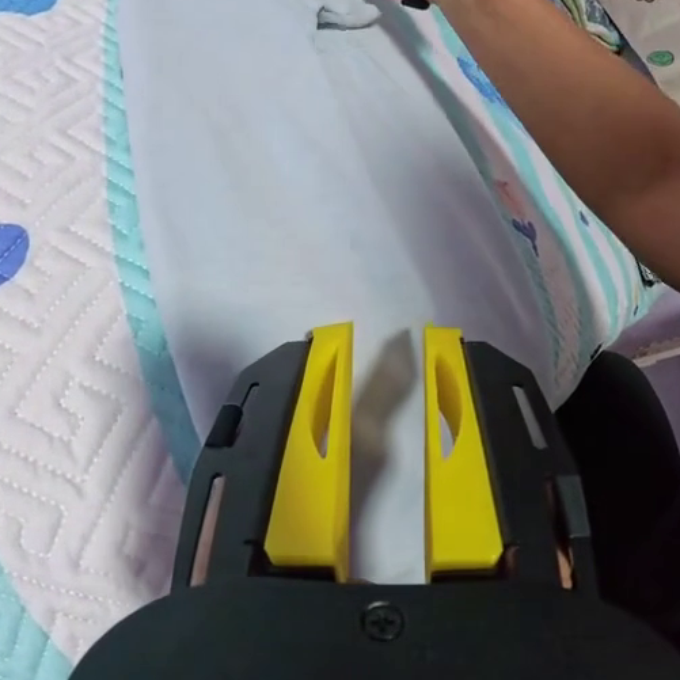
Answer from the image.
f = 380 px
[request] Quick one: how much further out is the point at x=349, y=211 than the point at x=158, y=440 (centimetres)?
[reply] ~8 centimeters.
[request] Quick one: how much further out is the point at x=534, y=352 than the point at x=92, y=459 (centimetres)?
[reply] ~18 centimeters.
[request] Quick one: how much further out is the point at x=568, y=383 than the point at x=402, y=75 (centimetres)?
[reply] ~10 centimeters.
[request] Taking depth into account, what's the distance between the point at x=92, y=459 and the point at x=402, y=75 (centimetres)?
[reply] ~37 centimeters.
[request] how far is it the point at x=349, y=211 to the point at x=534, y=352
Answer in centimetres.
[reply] ~20 centimeters.
